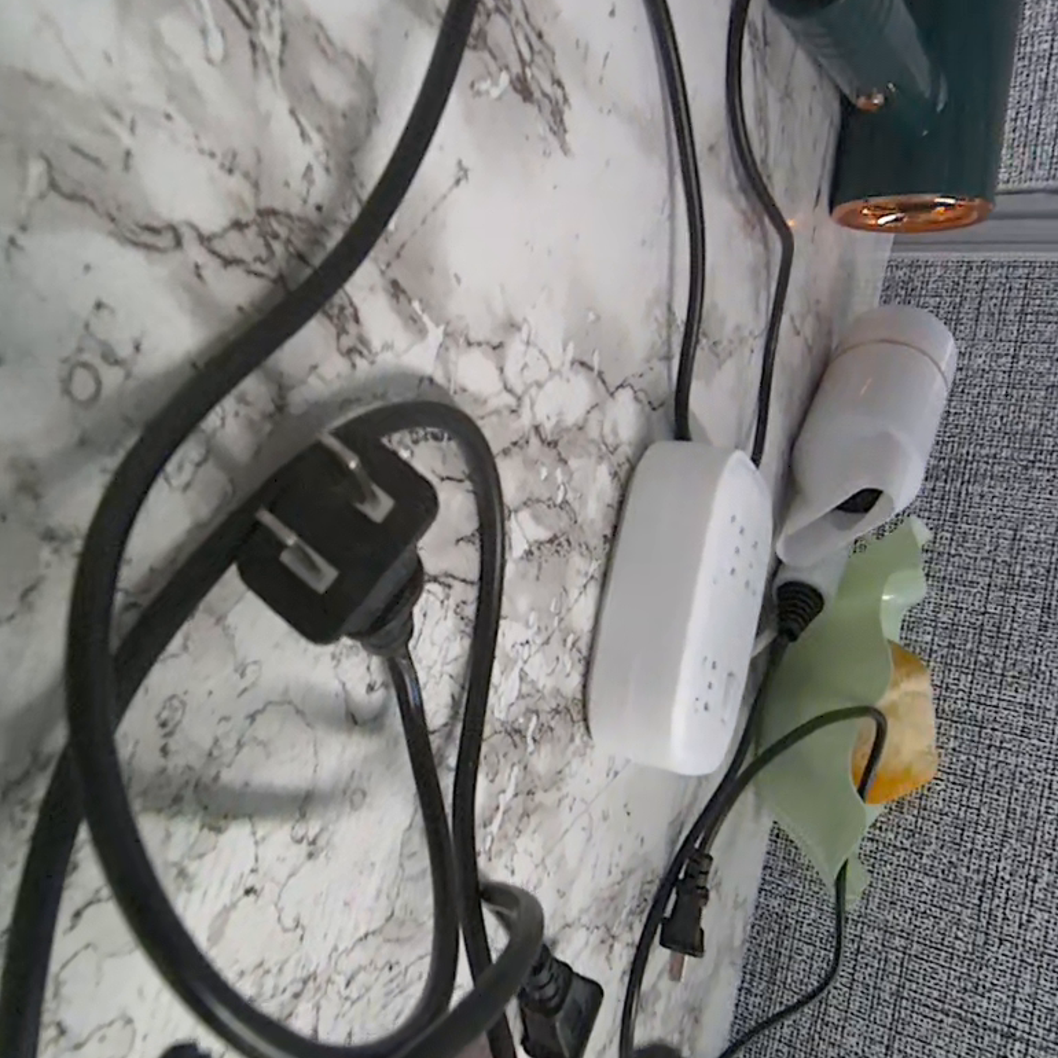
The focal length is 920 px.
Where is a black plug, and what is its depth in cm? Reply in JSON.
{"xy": [344, 520], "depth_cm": 13.1}
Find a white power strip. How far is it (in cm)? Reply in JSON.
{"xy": [693, 536], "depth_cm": 26.2}
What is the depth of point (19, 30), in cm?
9.7
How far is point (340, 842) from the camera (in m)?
0.176
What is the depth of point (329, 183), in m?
0.143
